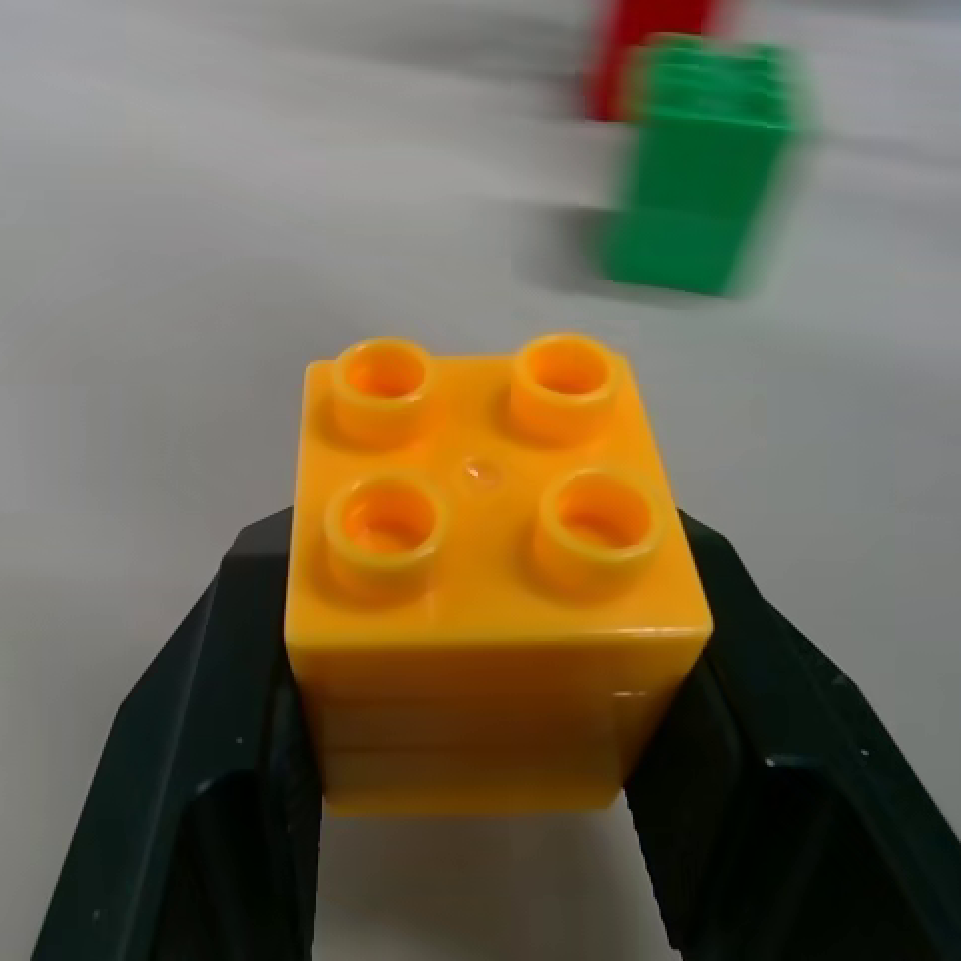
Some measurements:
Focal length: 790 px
Q1. Wider than 4cm? I mean the green cube at (701, 169).
[A] Yes [B] No
A1. B

Q2. what is distance between the green cube at (701, 169) and the yellow cube at (493, 563)
[A] 25.5cm [B] 12.2cm
A2. B

Q3. How do the yellow cube at (493, 563) and the green cube at (701, 169) compare, which is closer to the camera?
[A] the green cube [B] the yellow cube
A3. B

Q4. Length of the green cube at (701, 169) (longest side)?
[A] 9.7cm [B] 18.7cm [C] 5.0cm
A4. C

